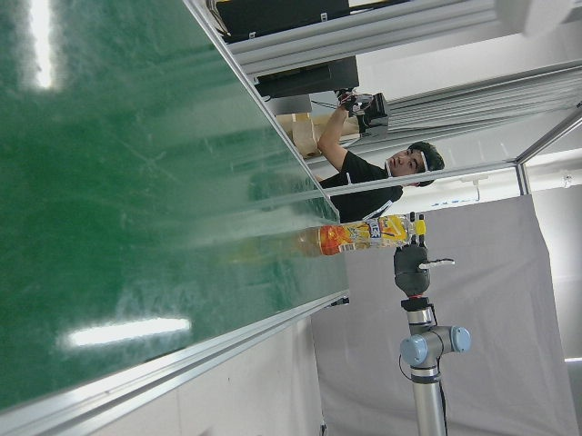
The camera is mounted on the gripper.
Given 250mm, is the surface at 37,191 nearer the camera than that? Yes
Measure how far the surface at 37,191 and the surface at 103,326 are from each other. Approx. 66mm
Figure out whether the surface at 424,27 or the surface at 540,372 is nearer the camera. The surface at 424,27
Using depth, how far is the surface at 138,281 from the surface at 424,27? Approx. 587mm
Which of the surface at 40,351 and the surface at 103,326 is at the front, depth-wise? The surface at 40,351
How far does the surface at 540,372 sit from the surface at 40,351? Approx. 1769mm
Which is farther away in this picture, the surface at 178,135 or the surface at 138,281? The surface at 178,135
